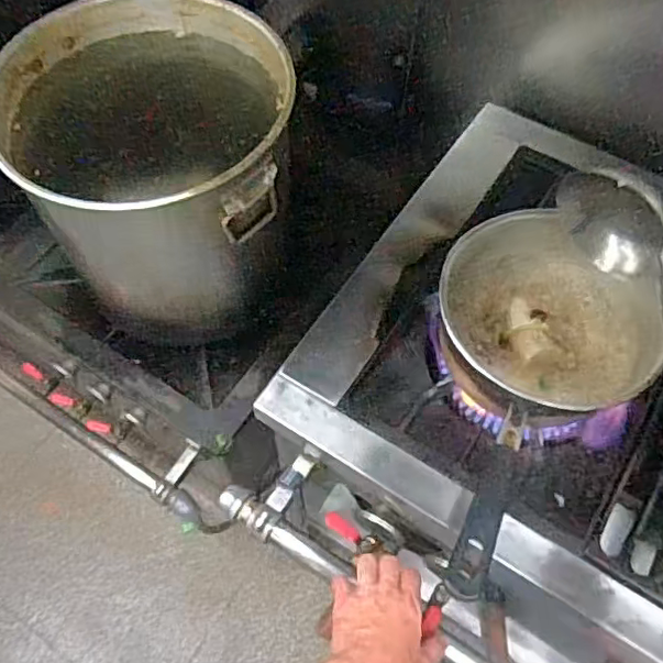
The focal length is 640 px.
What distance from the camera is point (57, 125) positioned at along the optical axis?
3.212 feet

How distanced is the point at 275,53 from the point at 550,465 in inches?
26.74

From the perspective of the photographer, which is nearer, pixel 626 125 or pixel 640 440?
pixel 640 440

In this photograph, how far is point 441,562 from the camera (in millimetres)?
672

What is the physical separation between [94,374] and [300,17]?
757 millimetres

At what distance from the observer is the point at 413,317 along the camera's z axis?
2.550ft

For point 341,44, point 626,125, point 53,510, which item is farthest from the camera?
point 53,510

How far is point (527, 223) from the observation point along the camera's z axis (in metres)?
0.74

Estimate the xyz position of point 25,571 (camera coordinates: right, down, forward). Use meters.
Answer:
(-0.671, 0.527, 1.380)

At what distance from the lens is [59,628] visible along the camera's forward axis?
131.3 centimetres

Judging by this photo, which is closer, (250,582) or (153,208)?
(153,208)

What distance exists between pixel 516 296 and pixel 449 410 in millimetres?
153

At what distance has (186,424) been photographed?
112.3cm

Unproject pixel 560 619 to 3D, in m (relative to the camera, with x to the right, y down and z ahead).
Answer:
(0.242, 0.306, 0.676)

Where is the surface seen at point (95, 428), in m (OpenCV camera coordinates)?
(-0.429, 0.176, 1.148)

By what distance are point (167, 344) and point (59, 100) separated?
41.7 cm

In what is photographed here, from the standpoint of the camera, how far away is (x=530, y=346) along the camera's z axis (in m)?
0.72

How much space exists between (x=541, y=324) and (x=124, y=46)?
0.78 metres

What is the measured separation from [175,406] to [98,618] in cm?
54.7

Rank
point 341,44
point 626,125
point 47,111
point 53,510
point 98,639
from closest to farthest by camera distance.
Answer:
point 47,111
point 626,125
point 341,44
point 98,639
point 53,510

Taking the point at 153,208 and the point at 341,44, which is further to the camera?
the point at 341,44

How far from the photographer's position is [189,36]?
1.04m

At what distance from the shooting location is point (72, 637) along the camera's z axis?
1.30 meters
